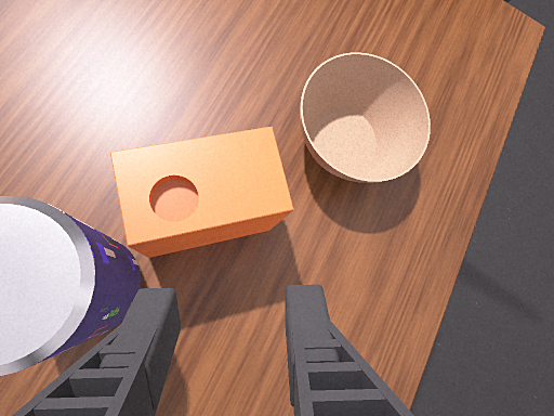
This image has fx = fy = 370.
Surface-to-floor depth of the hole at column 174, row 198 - 0.8 cm
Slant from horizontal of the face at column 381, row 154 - 60 degrees
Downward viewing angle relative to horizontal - 74 degrees
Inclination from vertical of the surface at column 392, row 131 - 27 degrees
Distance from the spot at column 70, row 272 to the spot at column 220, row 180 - 8.7 cm
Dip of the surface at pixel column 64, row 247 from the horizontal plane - 0 degrees
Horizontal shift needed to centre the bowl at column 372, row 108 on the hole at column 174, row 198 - 14.7 cm
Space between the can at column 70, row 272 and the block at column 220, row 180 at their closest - 0.8 cm
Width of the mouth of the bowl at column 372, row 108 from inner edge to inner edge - 9.6 cm
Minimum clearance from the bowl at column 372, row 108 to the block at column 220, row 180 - 3.1 cm
